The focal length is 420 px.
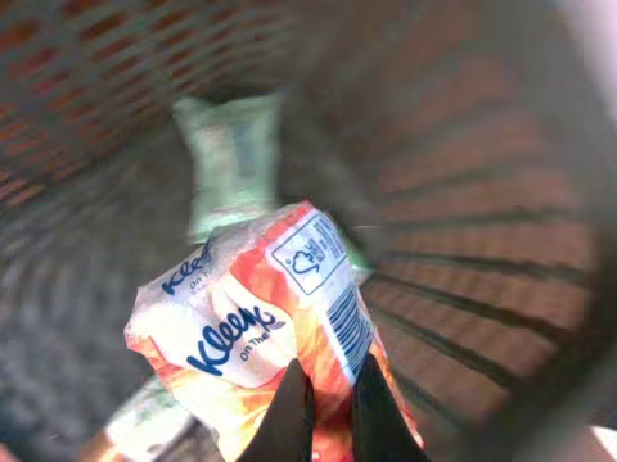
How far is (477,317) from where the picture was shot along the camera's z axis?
26.5 cm

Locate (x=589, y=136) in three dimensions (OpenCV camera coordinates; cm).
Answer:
(13.0, -4.4, 18.3)

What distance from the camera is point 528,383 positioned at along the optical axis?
20.1 centimetres

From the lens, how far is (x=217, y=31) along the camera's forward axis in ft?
0.909

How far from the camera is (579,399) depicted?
0.178 metres

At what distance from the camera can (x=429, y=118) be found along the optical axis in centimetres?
26.6

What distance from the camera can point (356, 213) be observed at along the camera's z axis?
1.322 ft

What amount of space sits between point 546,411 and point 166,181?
0.321 metres

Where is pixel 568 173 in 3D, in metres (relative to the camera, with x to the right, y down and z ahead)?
(0.133, -0.029, 0.203)

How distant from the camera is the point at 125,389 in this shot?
0.358m

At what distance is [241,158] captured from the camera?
34.5 centimetres

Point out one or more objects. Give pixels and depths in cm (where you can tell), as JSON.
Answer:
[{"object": "green packet", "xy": [234, 153], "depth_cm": 34.5}, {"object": "dark mesh basket", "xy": [505, 257]}]

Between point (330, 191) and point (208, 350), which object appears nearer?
point (208, 350)

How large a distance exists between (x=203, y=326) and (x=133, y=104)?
250 mm

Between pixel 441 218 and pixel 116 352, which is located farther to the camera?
pixel 116 352

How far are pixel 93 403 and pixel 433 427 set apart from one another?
0.281 m

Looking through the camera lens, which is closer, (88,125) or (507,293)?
(507,293)

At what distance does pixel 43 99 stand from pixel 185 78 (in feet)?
0.347
